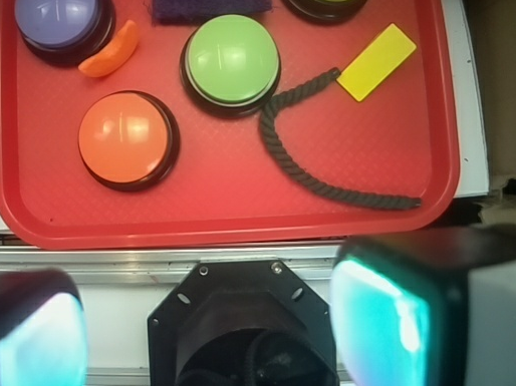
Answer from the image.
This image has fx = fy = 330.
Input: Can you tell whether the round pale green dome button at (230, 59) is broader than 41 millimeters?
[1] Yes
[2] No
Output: 1
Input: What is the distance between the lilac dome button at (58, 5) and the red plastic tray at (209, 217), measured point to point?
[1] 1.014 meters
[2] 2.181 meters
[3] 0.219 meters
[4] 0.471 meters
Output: 3
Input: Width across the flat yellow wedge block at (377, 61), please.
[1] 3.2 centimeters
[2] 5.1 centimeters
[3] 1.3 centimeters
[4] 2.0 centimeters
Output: 1
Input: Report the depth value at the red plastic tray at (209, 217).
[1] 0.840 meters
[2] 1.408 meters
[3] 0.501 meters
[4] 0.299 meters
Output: 4
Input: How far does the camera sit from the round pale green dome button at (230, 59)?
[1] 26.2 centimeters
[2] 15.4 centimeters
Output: 1
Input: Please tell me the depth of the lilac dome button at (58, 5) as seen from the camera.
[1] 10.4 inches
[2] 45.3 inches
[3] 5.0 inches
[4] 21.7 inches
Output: 1
